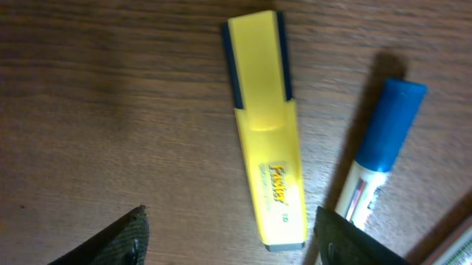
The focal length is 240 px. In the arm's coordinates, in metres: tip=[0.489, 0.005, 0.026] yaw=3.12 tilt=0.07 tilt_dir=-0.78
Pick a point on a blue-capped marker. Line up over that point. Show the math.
Blue-capped marker: pixel (403, 93)
Where the gripper would land: (237, 174)
Error right in the image ≈ 0.064 m
Error up in the image ≈ 0.048 m
Image right, in the arm's axes = (cos(yaw), sin(yaw)) = (cos(3.12), sin(3.12)) = (-1.000, 0.022)
Image up, in the arm's axes = (-sin(yaw), cos(yaw)) = (-0.022, -1.000)
Move = error right × image right + error up × image up = 0.064 × (-1.000, 0.022) + 0.048 × (-0.022, -1.000) = (-0.065, -0.047) m
New position = tip + move = (0.489, 0.005) + (-0.065, -0.047) = (0.424, -0.042) m
Distance to move = √((-0.065)² + (-0.047)²) = 0.080 m
Already lined up (within 0.02 m)? 0.080 ≥ 0.02, so no
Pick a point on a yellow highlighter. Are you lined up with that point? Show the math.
Yellow highlighter: pixel (254, 35)
Where the gripper would land: (237, 174)
Error right in the image ≈ 0.007 m
Error up in the image ≈ 0.068 m
Image right, in the arm's axes = (cos(yaw), sin(yaw)) = (cos(3.12), sin(3.12)) = (-1.000, 0.022)
Image up, in the arm's axes = (-sin(yaw), cos(yaw)) = (-0.022, -1.000)
Move = error right × image right + error up × image up = 0.007 × (-1.000, 0.022) + 0.068 × (-0.022, -1.000) = (-0.008, -0.068) m
New position = tip + move = (0.489, 0.005) + (-0.008, -0.068) = (0.481, -0.063) m
Distance to move = √((-0.008)² + (-0.068)²) = 0.068 m
Lined up (within 0.02 m)? 0.068 ≥ 0.02, so no
